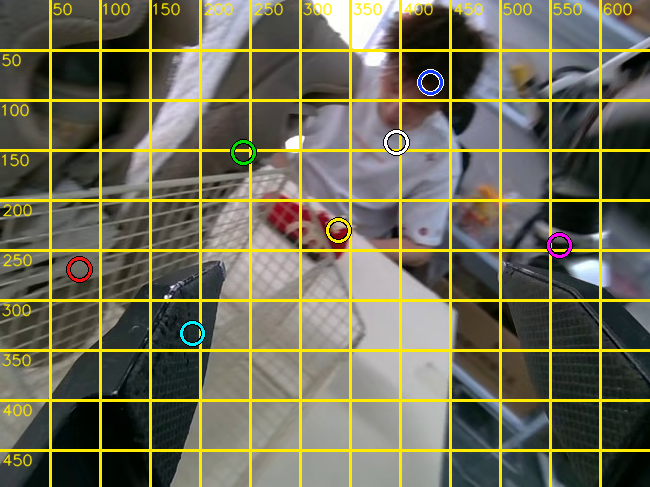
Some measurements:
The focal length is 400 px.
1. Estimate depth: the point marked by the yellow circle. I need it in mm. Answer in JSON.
{"estimate_mm": 619}
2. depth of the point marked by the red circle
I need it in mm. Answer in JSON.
{"estimate_mm": 217}
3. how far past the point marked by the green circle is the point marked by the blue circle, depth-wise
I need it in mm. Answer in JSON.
{"estimate_mm": 559}
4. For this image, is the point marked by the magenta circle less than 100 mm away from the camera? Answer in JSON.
{"estimate": false}
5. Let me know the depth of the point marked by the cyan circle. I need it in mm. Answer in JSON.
{"estimate_mm": 79}
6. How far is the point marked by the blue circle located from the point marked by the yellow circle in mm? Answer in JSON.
{"estimate_mm": 430}
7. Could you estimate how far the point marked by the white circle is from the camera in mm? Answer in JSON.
{"estimate_mm": 958}
